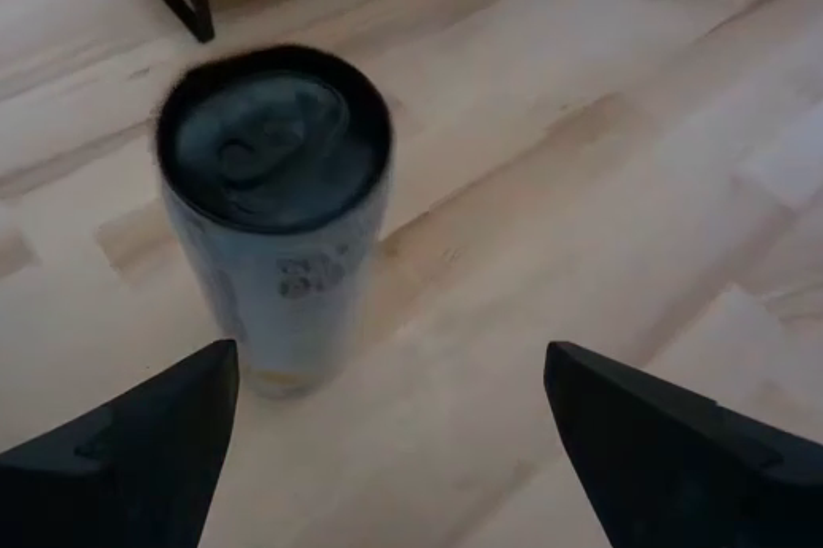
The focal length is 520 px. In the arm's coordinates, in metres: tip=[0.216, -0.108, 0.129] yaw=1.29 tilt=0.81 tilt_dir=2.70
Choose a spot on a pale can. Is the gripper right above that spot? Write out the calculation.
Pale can: pixel (277, 210)
Spot straight below the gripper: (325, 454)
Error right in the picture ≈ -0.029 m
Error up in the picture ≈ 0.033 m
Picture right, in the arm's axes = (cos(yaw), sin(yaw)) = (cos(1.29), sin(1.29)) = (0.277, 0.961)
Picture up, in the arm's axes = (-sin(yaw), cos(yaw)) = (-0.961, 0.277)
Move = error right × picture right + error up × picture up = -0.029 × (0.277, 0.961) + 0.033 × (-0.961, 0.277) = (-0.040, -0.019) m
Target = tip + move = (0.216, -0.108) + (-0.040, -0.019) = (0.176, -0.127) m
Distance to move = √((-0.040)² + (-0.019)²) = 0.044 m
Lined up (within 0.02 m)? 0.044 ≥ 0.02, so no
